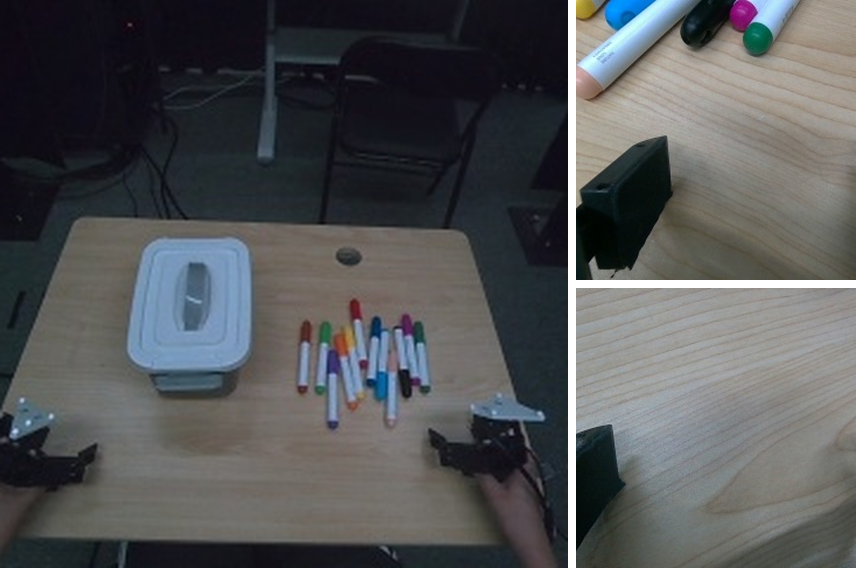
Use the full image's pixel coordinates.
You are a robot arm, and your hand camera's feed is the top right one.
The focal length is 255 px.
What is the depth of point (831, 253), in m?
0.092
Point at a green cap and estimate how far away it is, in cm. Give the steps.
Pixel: (758, 37)
Edge pixels: (746, 50), (768, 28)
Apparent span = sqrt((768 - 746)^2 + (50 - 28)^2) = 31 px
Real span: about 1.5 cm
Distance = focal length * real span / apparent span = 255 * 1.5 / 31 = 12.3 cm
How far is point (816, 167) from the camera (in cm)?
10.7
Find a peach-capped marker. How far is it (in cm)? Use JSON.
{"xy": [624, 49], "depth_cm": 12.3}
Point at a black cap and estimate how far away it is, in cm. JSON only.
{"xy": [702, 22], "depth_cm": 12.8}
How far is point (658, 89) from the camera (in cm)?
12.6
